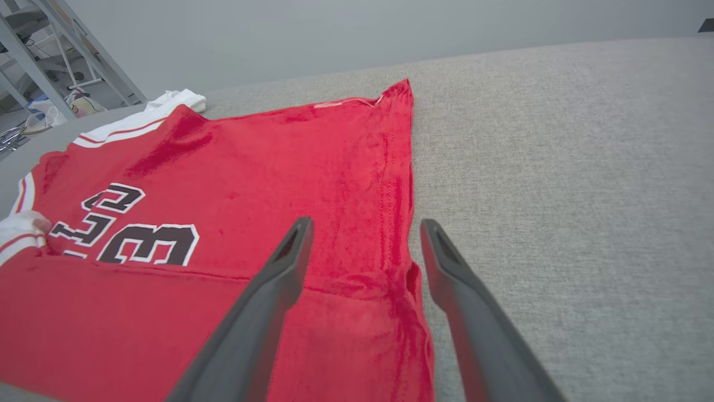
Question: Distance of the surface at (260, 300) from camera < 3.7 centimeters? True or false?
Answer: false

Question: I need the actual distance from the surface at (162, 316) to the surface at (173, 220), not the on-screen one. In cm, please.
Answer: roughly 7.4 centimeters

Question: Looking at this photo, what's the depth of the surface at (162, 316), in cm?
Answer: roughly 15.6 centimeters

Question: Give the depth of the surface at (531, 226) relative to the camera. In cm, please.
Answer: roughly 14.8 centimeters

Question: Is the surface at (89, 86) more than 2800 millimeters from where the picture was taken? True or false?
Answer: false

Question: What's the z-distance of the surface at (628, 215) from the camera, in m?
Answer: roughly 0.141 meters

